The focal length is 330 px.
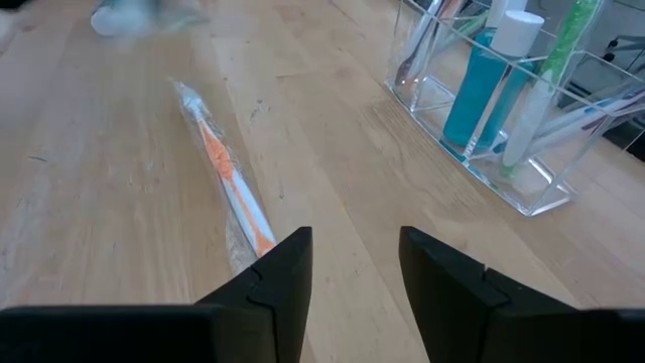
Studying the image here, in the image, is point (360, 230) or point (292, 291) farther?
point (360, 230)

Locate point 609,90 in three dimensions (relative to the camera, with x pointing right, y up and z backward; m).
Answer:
(0.156, 0.052, -0.178)

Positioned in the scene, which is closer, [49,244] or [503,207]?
[49,244]

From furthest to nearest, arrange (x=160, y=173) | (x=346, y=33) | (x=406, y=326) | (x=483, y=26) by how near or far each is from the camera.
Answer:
(x=346, y=33) > (x=483, y=26) > (x=160, y=173) > (x=406, y=326)

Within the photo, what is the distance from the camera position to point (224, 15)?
41.4 centimetres

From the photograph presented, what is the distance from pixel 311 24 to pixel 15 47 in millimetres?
308

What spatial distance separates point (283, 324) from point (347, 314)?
0.098m

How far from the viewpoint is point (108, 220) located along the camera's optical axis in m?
0.183

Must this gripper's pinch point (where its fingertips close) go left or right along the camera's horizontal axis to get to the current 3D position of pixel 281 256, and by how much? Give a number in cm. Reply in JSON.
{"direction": "left", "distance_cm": 2.1}

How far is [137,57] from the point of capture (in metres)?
0.318

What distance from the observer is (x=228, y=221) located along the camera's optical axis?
18.9cm

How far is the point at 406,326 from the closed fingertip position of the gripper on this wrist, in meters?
0.072

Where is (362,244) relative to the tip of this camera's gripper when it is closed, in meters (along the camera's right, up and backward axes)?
(0.011, -0.016, -0.076)

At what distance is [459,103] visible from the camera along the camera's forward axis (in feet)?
0.778

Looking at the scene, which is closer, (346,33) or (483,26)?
(483,26)

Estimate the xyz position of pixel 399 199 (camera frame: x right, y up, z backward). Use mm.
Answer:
(49, -10, -212)

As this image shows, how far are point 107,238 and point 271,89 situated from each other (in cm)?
18.0

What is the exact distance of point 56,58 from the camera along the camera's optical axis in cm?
30.5

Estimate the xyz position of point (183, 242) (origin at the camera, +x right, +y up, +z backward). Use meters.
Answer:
(-0.076, -0.032, -0.177)

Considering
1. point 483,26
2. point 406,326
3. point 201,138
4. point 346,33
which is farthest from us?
point 346,33

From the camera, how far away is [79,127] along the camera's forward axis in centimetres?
23.8

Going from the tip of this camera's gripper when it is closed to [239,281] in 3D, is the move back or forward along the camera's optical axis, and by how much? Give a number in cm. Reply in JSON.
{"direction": "back", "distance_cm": 4.1}

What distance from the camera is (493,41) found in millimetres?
202

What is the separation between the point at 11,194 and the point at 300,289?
209mm

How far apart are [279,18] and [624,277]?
42.2 cm

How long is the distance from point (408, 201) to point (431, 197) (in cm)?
1.7

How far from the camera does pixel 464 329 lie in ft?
0.219
